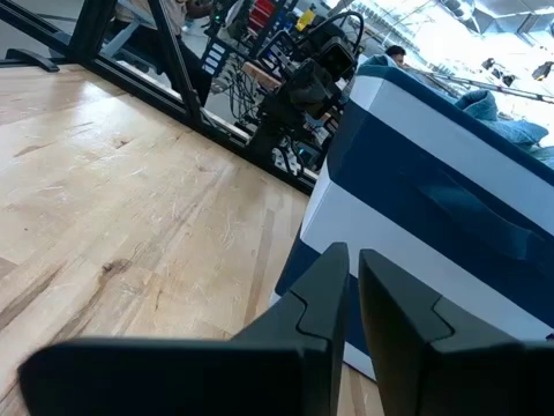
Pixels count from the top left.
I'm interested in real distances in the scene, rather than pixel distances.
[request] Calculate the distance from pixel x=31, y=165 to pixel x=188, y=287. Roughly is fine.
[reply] roughly 21cm
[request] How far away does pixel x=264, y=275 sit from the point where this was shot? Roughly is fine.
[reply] Pixel x=264, y=275 sits about 46cm away.
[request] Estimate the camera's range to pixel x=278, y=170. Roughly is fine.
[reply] It's 78cm away.
